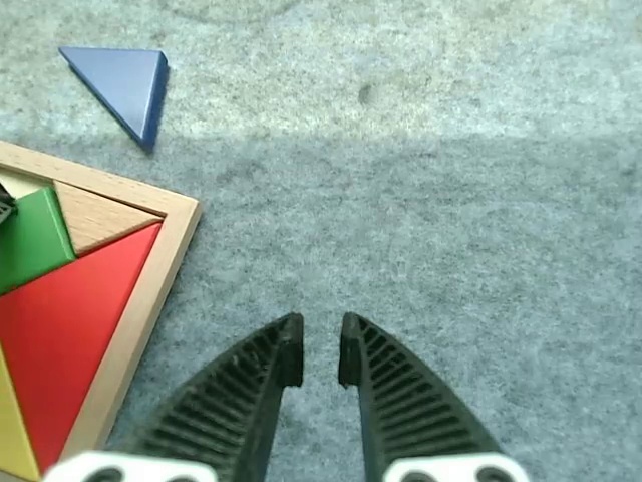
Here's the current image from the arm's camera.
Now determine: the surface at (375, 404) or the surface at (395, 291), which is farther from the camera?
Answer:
The surface at (395, 291)
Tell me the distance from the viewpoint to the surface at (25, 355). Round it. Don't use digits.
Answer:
Sixteen centimetres
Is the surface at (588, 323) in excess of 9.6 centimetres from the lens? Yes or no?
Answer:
Yes
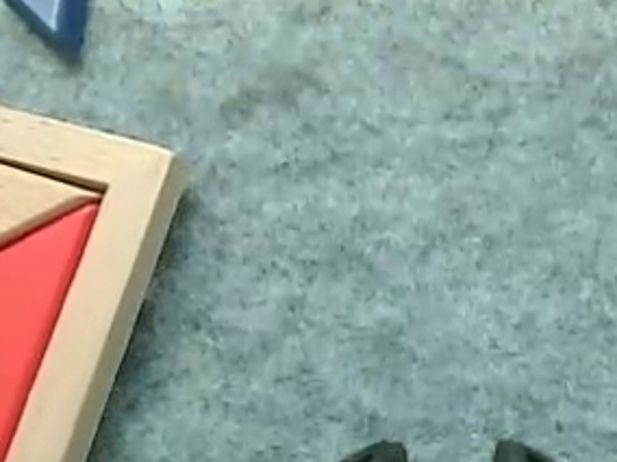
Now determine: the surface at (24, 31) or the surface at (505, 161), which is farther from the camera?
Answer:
The surface at (24, 31)
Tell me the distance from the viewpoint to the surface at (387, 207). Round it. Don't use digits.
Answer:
Nineteen centimetres
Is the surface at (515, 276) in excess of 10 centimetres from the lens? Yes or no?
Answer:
Yes
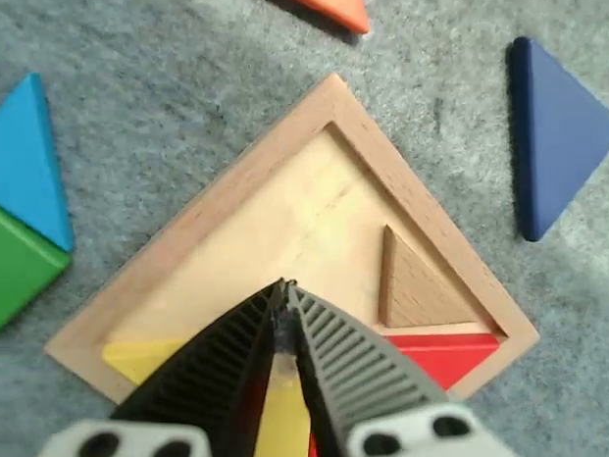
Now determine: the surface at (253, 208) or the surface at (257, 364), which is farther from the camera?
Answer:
The surface at (253, 208)
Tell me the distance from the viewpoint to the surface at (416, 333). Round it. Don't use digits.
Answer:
Sixteen centimetres
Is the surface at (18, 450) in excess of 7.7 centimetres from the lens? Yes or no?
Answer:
Yes
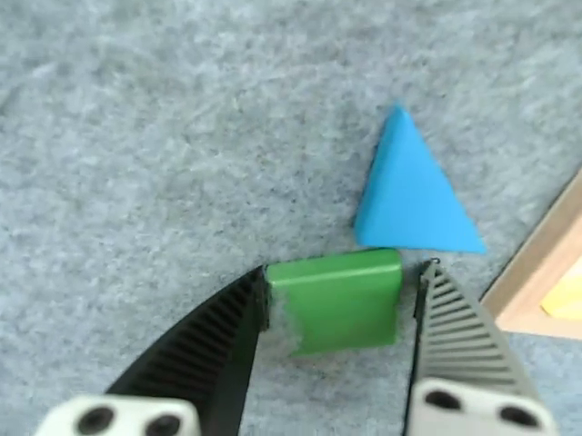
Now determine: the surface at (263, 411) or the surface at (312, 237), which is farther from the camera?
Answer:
The surface at (263, 411)
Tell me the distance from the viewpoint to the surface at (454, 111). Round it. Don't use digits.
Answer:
Nine centimetres
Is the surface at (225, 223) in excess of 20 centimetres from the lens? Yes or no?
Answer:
No
